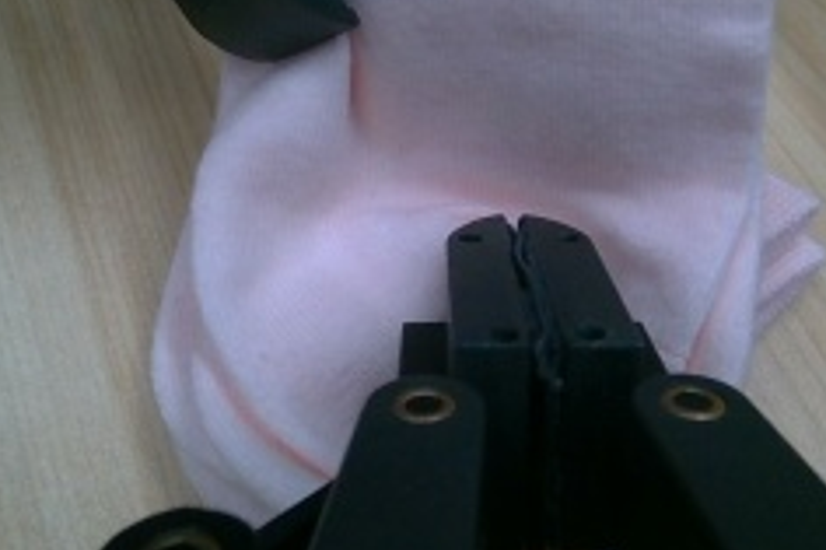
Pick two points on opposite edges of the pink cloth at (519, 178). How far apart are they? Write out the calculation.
Physical size ~ 6.8 cm
Endpoints: (190, 223), (762, 145)
Apparent size = sqrt((762 - 190)**2 + (223 - 145)**2) = 577 px
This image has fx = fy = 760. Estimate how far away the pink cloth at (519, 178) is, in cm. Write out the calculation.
Depth = focal length * physical size / apparent size = 760 * 6.8 / 577 = 9.0 cm
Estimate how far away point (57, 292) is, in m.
0.11
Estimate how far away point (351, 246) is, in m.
0.10
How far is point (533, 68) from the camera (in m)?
0.09
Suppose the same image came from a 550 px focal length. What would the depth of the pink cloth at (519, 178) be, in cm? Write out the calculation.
Depth = focal length * physical size / apparent size = 550 * 6.8 / 577 = 6.5 cm
